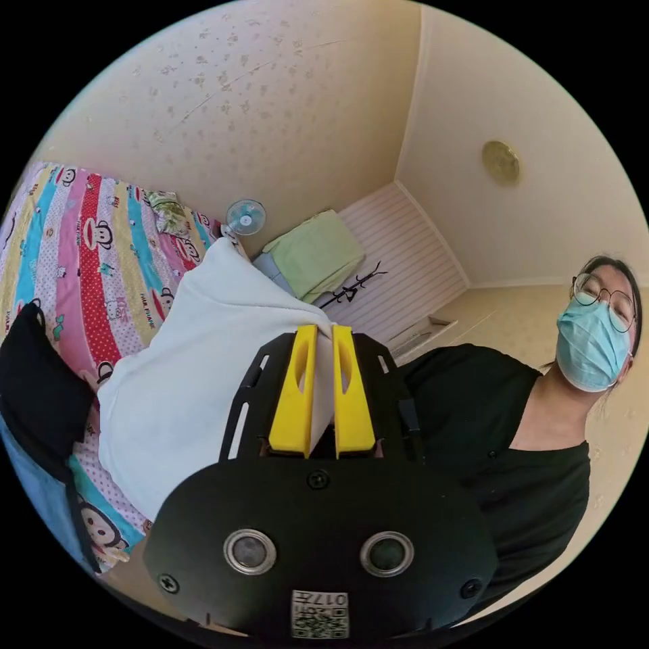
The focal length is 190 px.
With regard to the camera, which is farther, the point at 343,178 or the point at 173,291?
the point at 343,178

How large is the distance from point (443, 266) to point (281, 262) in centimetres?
232.4

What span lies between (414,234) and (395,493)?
306.2 cm

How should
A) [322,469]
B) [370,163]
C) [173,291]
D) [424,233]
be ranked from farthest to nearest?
[424,233]
[370,163]
[173,291]
[322,469]

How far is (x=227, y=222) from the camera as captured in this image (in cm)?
134.1

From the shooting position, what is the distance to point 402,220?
7.928 ft

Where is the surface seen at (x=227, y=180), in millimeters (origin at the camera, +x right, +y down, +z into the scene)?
(-780, -1167, 1065)

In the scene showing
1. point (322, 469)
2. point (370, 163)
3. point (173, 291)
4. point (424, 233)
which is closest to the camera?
point (322, 469)

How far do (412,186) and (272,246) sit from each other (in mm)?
2182

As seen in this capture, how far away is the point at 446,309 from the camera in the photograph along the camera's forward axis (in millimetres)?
2314

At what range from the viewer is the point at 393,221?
95.71 inches

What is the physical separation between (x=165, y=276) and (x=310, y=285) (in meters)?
1.80

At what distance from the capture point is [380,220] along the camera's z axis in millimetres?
2449

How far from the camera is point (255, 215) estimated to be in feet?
4.39

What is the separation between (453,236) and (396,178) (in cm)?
126.1

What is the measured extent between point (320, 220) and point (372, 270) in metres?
0.98

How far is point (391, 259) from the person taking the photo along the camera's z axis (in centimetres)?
248.1

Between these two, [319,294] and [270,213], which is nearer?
[270,213]

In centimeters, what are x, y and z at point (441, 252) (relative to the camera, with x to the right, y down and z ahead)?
(168.9, -117.1, 240.4)

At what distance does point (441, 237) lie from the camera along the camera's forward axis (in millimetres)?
2343

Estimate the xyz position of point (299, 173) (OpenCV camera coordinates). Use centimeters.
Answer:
(-26.9, -149.6, 142.5)

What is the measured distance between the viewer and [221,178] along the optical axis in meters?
1.02

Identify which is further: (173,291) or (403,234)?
(403,234)
